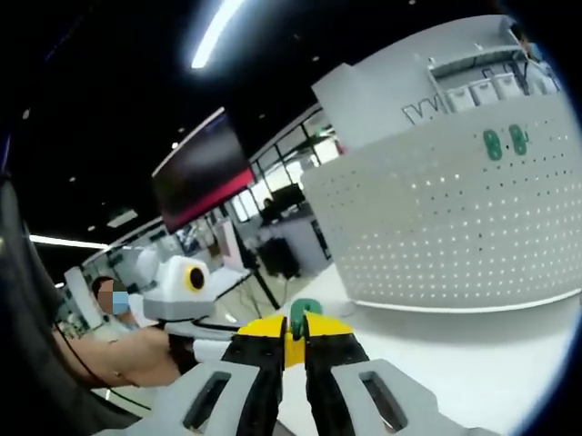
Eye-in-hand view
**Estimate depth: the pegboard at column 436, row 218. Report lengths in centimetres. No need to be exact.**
25

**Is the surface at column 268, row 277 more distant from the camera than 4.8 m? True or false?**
false

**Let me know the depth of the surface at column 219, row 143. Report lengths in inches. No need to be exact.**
26

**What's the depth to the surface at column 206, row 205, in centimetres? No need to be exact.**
75

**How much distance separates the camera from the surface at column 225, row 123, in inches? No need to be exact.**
24

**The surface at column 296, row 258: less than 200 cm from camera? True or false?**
false

